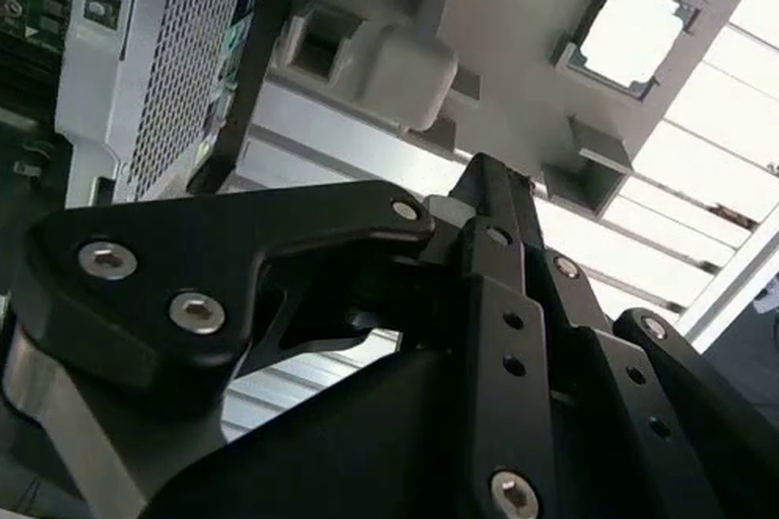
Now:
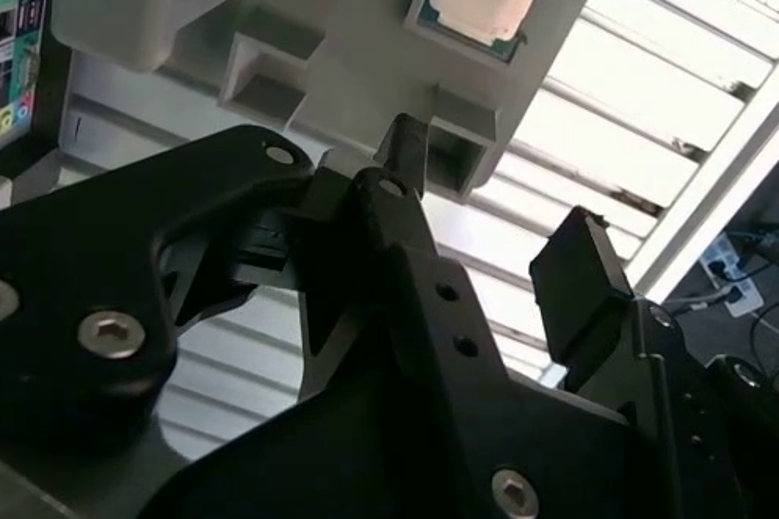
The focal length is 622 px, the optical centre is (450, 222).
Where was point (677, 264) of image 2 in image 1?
[764, 271]
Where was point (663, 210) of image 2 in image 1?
[756, 224]
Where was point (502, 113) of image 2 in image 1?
[628, 141]
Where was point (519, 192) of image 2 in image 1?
[631, 207]
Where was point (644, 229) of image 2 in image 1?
[738, 240]
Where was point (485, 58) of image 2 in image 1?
[621, 97]
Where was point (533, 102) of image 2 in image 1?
[654, 132]
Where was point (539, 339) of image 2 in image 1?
hidden
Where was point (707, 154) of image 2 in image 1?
out of view
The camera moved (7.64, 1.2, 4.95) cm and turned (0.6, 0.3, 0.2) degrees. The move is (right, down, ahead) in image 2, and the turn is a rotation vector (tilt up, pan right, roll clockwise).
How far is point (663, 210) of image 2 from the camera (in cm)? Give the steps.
Match in image 1: (756, 224)
Lens distortion: small
With the camera's turn undone = (756, 224) rotated by (-0.6, -0.3, -0.2) degrees = (752, 229)
Disparity in x = 752 − 663 = 89 px
Pixels from centre = 752 − 450 = 302 px
Depth = (focal length × move right − pixels from centre × move ahead) / disparity = (622 × 7.64 − 302 × 4.95) / 89 = (4752.08 − 1494.9) / 89 = 3257.18 / 89 = 36.6 cm
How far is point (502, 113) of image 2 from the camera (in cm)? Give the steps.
Match in image 1: (628, 141)
Lens distortion: small
With the camera's turn undone = (628, 141) rotated by (-0.6, -0.3, -0.2) degrees = (624, 147)
Disparity in x = 624 − 502 = 122 px
Pixels from centre = 624 − 450 = 174 px
Depth = (focal length × move right − pixels from centre × move ahead) / disparity = (622 × 7.64 − 174 × 4.95) / 122 = (4752.08 − 861.3) / 122 = 3890.78 / 122 = 31.9 cm
